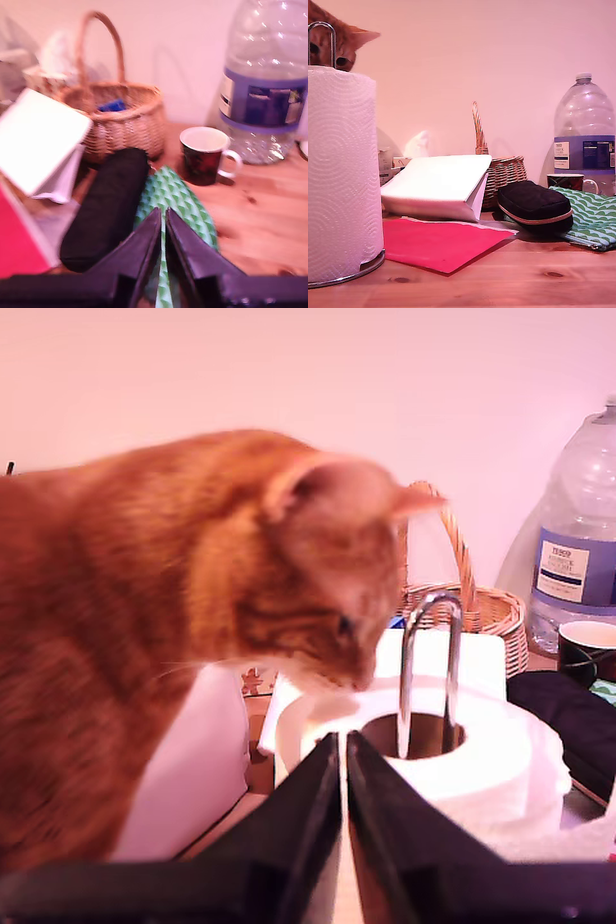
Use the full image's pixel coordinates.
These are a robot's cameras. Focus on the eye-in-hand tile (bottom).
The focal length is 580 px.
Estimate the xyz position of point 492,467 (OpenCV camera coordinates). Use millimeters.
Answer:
(248, -199, 779)

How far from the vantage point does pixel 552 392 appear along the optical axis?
2.466ft

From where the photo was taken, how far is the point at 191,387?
0.659m

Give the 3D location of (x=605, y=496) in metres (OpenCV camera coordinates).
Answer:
(0.369, -0.149, 0.718)

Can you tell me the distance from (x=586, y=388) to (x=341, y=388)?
33.0 centimetres

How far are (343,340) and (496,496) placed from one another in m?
0.292

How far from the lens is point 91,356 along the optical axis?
62.4cm

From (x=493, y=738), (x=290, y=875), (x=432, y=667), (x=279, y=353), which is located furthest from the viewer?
(x=279, y=353)

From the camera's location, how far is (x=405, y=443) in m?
0.742

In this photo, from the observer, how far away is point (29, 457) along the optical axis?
0.647m

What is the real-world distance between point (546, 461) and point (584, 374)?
115 millimetres

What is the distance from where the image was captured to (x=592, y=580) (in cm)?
74.3

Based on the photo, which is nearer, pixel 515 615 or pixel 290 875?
pixel 290 875

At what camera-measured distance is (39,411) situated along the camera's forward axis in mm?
632

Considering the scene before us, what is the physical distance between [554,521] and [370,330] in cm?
34.1

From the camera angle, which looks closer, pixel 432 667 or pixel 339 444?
pixel 432 667

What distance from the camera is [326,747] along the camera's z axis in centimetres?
12.0

